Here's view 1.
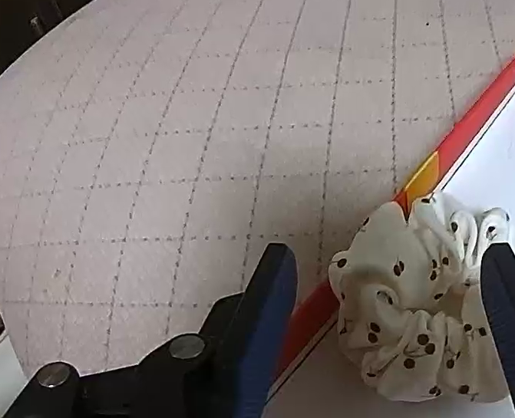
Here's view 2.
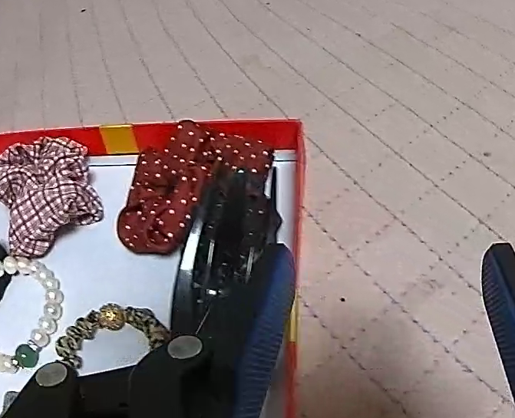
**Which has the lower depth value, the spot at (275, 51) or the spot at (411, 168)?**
spot at (411, 168)

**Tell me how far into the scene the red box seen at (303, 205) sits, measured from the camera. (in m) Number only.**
0.264

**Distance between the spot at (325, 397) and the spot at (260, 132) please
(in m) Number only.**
0.154

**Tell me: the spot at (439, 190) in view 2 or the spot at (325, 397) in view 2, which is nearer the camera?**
spot at (325, 397) in view 2

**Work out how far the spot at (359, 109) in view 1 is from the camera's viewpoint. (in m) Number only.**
0.256

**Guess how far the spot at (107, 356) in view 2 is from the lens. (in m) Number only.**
0.213

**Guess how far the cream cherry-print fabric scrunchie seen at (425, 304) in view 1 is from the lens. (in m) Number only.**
0.148

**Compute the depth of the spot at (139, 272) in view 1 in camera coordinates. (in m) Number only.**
0.230

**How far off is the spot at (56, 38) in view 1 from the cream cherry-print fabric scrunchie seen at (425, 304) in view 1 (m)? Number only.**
0.409

